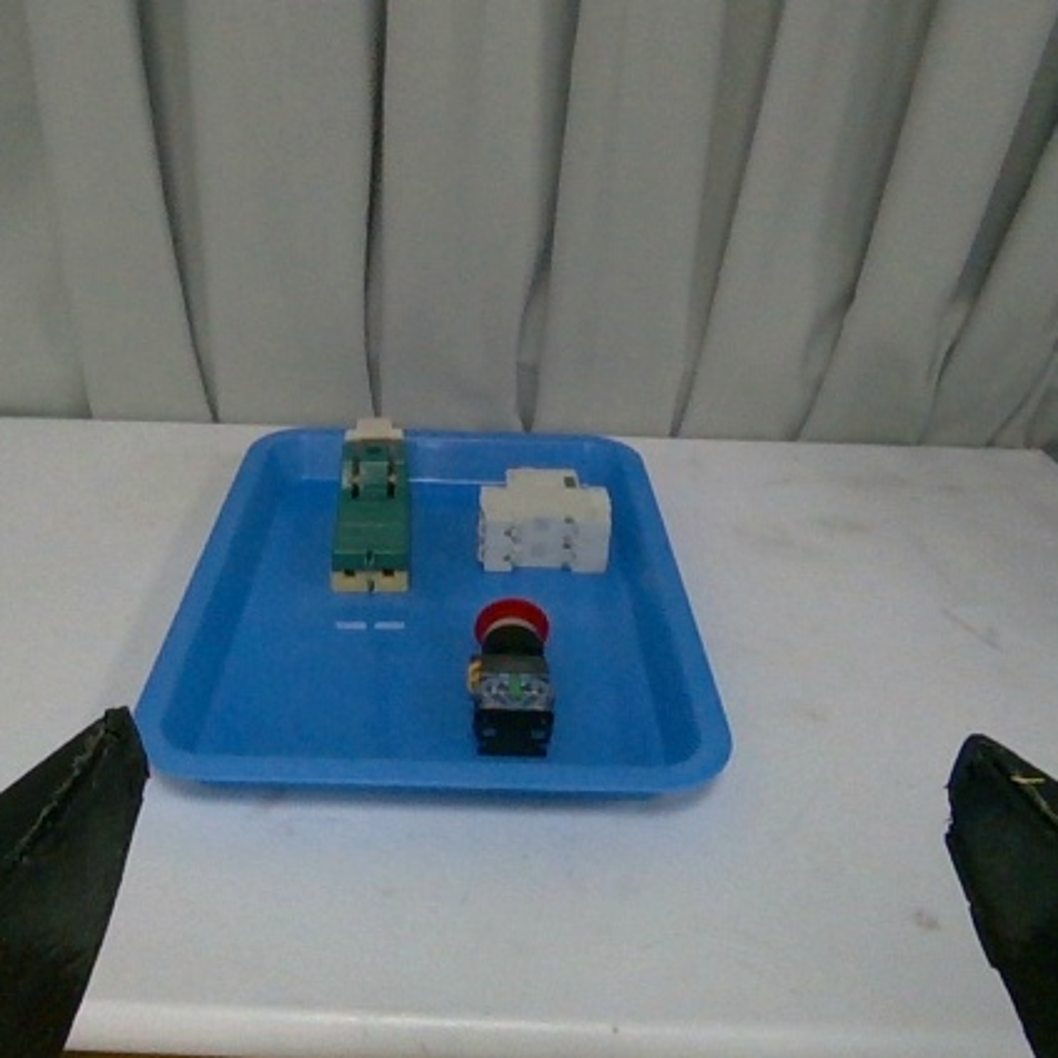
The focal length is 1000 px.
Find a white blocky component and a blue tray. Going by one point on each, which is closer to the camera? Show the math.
White blocky component: pixel (545, 520), depth: about 58.0 cm
Blue tray: pixel (288, 682), depth: about 50.9 cm
Depths: 50.9 < 58.0
Answer: blue tray
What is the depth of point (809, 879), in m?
0.410
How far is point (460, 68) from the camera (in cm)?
59.5
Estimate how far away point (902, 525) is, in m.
0.657
